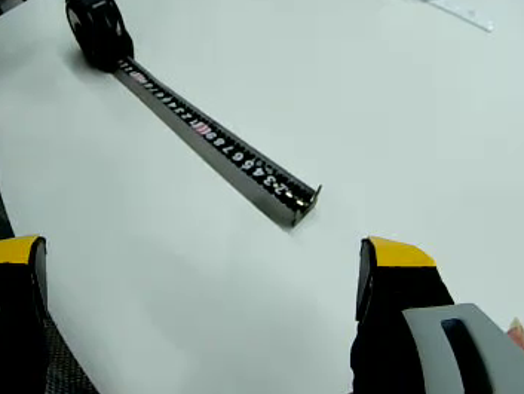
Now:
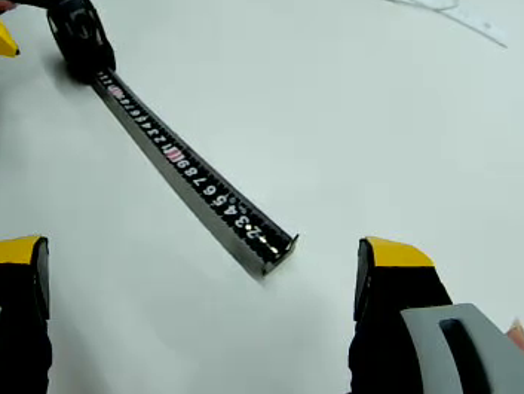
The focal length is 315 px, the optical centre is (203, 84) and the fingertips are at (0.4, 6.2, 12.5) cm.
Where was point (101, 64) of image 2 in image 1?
[121, 53]
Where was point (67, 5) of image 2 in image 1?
out of view
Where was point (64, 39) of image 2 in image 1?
[85, 30]
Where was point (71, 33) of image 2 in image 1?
[95, 24]
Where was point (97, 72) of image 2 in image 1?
[117, 60]
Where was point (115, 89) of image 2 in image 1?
[136, 75]
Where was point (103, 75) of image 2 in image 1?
[123, 63]
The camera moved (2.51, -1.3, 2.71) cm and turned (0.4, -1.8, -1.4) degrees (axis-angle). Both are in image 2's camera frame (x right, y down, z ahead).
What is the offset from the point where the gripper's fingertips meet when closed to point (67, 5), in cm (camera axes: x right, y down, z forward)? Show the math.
Match in image 1: out of view, so can't triangulate
Depth: about 28.5 cm
Right of the camera: about -13.5 cm
Down from the camera: about -7.9 cm
Offset = (right, down, depth) - fingertips = (-13.5, -7.9, 28.5) - (0.4, 6.2, 12.5) = (-13.9, -14.1, 16.0) cm
Between the fingers? no
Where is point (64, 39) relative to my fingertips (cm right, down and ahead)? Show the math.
Match in image 1: (85, 30)
Lens distortion: too large to triangulate
Depth: about 29.3 cm
Right of the camera: about -14.0 cm
Down from the camera: about -4.5 cm
Offset = (right, down, depth) - fingertips = (-14.0, -4.5, 29.3) - (0.4, 6.2, 12.5) = (-14.4, -10.7, 16.8) cm
Between the fingers? no
